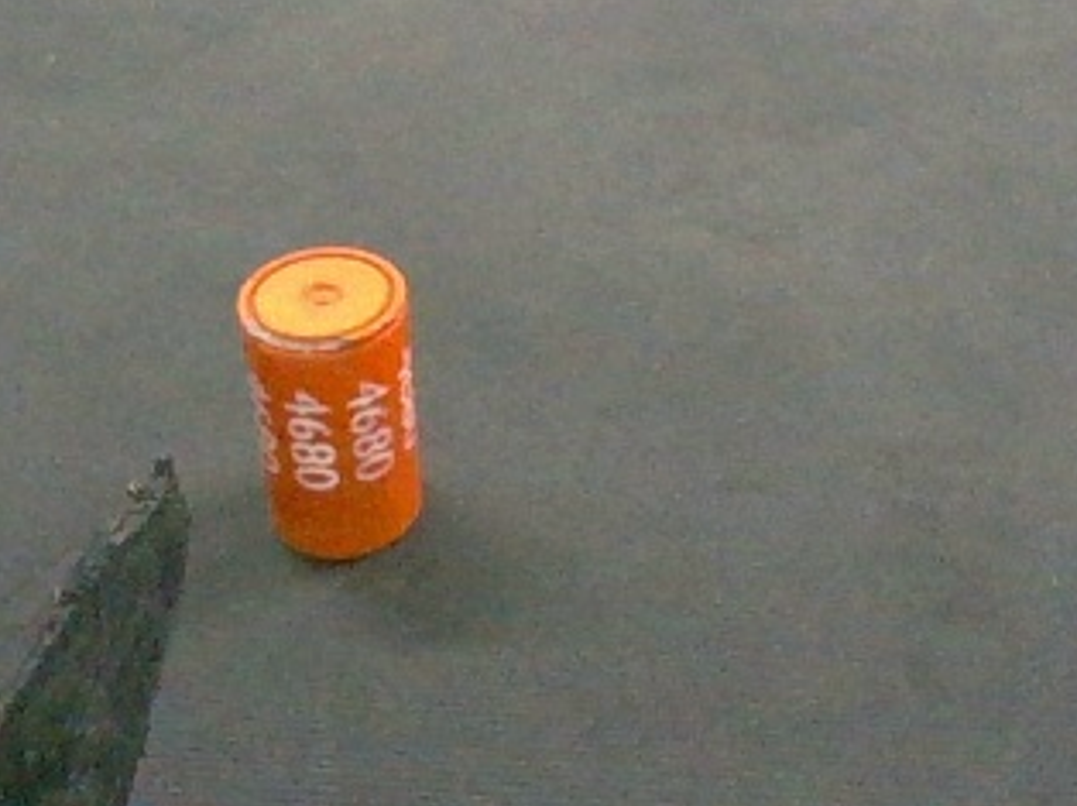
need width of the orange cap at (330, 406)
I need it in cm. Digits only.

4.2

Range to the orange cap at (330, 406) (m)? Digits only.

0.371

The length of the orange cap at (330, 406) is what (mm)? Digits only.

92

